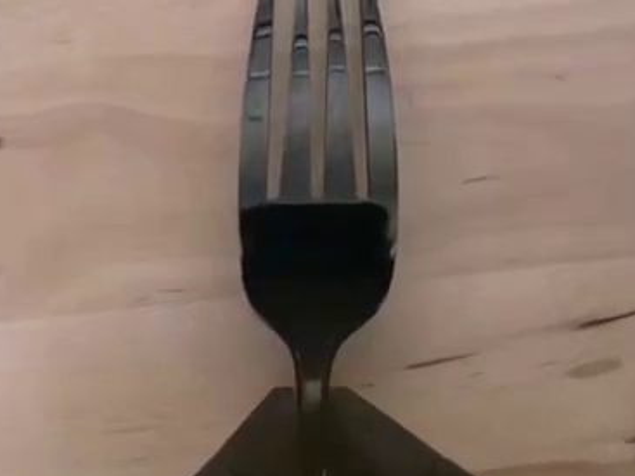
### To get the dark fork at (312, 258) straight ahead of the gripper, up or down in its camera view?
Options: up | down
up

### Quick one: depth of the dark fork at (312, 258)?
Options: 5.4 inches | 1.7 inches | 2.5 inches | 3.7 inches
3.7 inches

